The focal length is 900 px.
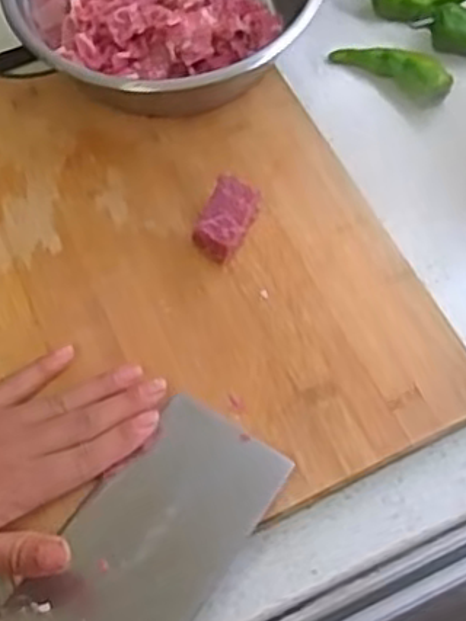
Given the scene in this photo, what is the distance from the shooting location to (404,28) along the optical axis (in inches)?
25.66

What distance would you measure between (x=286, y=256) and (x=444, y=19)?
223 mm

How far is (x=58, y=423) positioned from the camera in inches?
19.28

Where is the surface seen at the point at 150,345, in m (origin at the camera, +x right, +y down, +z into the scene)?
(-0.049, 0.020, 0.533)

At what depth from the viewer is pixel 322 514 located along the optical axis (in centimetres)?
50.5

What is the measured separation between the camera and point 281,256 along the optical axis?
55.4 centimetres

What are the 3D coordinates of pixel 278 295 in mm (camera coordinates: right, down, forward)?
(28, -9, 542)

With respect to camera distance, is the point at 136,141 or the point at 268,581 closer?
the point at 268,581

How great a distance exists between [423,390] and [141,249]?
19.0cm

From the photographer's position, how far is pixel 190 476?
1.585 feet

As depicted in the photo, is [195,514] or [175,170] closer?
[195,514]

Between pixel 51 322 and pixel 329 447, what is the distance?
0.18 m

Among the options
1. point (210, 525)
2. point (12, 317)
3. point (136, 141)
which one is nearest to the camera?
point (210, 525)

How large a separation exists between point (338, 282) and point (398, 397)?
7.9 centimetres

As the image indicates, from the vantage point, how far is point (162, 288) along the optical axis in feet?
1.80

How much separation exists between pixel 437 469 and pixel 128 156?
0.908 feet

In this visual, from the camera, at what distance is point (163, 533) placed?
18.60 inches

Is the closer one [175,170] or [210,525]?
[210,525]

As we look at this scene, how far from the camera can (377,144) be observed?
61.6 cm

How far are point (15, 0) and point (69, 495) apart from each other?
1.050ft

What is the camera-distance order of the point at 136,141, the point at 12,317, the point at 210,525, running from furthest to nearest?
the point at 136,141 → the point at 12,317 → the point at 210,525

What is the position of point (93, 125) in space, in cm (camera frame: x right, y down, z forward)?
(-9.5, -12.6, 60.3)

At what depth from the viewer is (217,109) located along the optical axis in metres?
0.60
